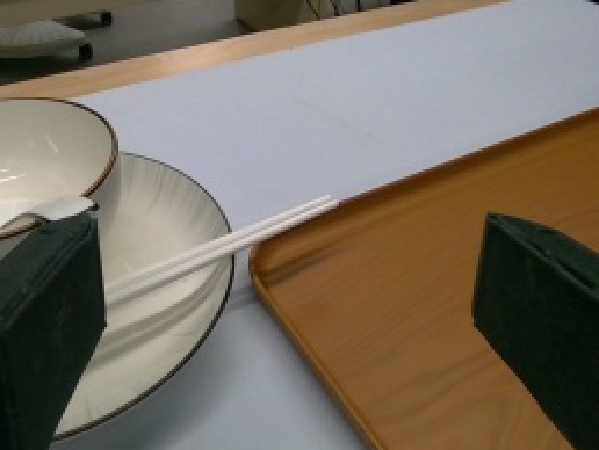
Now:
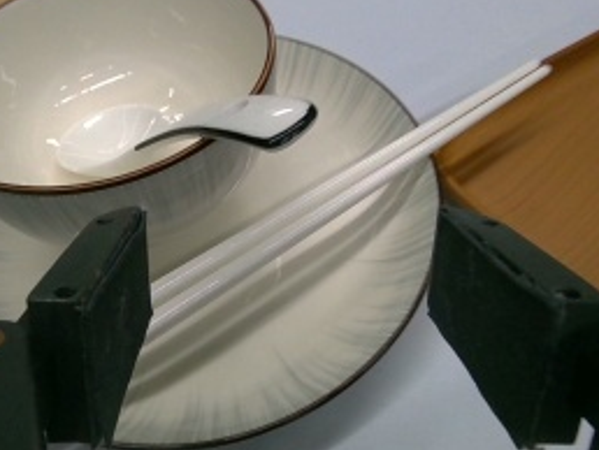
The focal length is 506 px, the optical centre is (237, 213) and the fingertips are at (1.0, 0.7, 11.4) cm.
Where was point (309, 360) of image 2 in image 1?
[105, 404]
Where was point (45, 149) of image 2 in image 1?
out of view
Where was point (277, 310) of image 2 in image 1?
[97, 366]
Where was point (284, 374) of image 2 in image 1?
[83, 413]
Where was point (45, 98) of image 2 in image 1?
out of view
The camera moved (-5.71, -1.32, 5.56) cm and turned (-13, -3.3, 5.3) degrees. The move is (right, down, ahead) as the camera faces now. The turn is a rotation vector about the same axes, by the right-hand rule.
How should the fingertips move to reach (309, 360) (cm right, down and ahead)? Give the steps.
Same point in image 1: (105, 404)
Lens distortion: small
Corrected for the turn = (105, 404) rotated by (13, 3.3, -5.3) degrees = (154, 289)
Parallax in x = 154 − 309 = -155 px
Pixels from centre = 154 − 237 = -83 px
Depth = (focal length × move right − pixels from centre × move ahead) / parallax = (506 × (-5.71) − (-83) × 5.56) / (-155) = (-2889.26 − (-461.48)) / (-155) = -2427.78 / (-155) = 15.7 cm
Right of the camera = (x − centre x) × depth / focal length = (309 − 237) × 15.7 / 506 = 2.2 cm
Down from the camera = (y − centre y) × depth / focal length = (360 − 213) × 15.7 / 506 = 4.6 cm
Offset = (right, down, depth) − fingertips = (2.2, 4.6, 15.7) − (1.0, 0.7, 11.4) = (1.2, 3.9, 4.3) cm
Between the fingers? no
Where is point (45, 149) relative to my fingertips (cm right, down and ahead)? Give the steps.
Same point in image 1: out of view, so can't triangulate
Estimated depth ≈ 19.0 cm
Right of the camera = (x − centre x) × depth / focal length = (45 − 237) × 19.0 / 506 = -7.2 cm
Down from the camera = (y − centre y) × depth / focal length = (149 − 213) × 19.0 / 506 = -2.4 cm
Offset = (right, down, depth) − fingertips = (-7.2, -2.4, 19.0) − (1.0, 0.7, 11.4) = (-8.2, -3.1, 7.6) cm
Between the fingers? no
